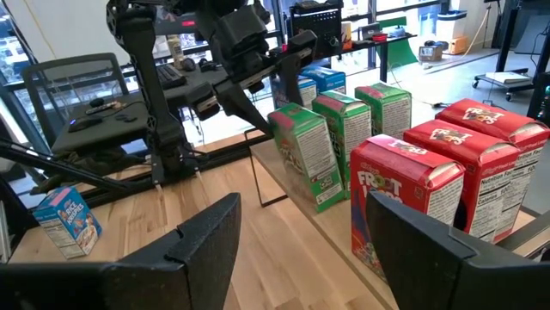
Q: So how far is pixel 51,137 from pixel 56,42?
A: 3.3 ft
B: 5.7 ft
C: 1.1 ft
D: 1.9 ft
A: B
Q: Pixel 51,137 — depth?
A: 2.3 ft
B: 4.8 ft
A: B
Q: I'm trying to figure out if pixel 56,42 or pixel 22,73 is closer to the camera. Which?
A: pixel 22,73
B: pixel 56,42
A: A
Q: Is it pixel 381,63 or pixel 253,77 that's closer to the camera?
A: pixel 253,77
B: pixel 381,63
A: A
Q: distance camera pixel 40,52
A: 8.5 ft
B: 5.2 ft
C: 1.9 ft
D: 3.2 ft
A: A
